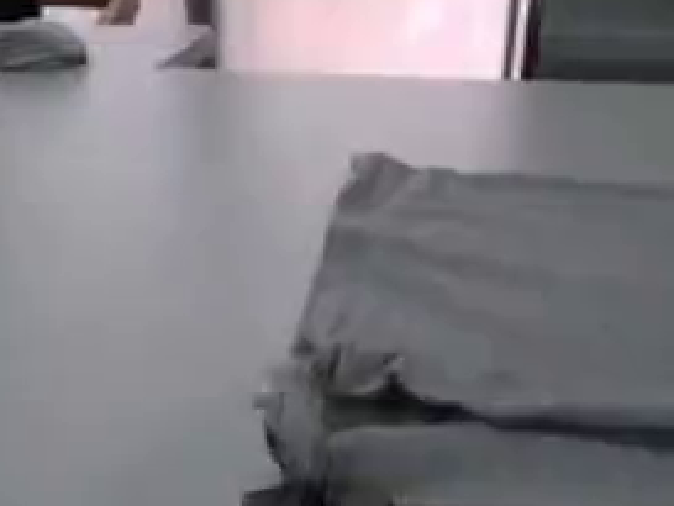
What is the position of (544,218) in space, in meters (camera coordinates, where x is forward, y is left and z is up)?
(0.446, -0.109, 0.018)

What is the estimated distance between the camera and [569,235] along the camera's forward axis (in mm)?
425

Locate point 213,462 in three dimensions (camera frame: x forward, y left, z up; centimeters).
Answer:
(26.3, 4.1, -6.9)

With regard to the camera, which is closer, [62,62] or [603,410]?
[603,410]

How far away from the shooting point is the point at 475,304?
0.354 metres

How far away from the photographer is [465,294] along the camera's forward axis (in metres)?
0.363

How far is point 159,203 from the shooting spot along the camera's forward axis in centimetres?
46.4

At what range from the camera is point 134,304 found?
35.7 cm

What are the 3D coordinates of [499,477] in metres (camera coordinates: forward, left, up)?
(0.259, -0.051, -0.071)

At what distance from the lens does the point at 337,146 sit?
55.3 cm

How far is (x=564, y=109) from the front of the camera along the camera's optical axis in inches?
24.68

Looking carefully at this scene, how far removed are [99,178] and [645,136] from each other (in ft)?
1.189

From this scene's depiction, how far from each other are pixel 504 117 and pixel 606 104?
0.289 feet

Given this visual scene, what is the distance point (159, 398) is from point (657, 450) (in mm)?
172

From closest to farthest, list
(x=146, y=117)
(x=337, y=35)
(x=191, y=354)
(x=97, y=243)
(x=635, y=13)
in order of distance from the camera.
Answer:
(x=191, y=354) < (x=97, y=243) < (x=146, y=117) < (x=635, y=13) < (x=337, y=35)

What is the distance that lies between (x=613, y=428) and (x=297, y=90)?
1.524ft

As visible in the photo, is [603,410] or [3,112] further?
[3,112]

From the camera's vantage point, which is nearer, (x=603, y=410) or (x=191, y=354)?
(x=603, y=410)

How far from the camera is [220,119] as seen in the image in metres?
0.608

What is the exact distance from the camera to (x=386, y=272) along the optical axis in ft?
1.233

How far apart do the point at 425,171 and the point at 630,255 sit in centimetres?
13.5

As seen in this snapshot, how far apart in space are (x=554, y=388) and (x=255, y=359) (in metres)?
0.112

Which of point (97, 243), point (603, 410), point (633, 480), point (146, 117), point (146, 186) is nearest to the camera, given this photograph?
point (633, 480)
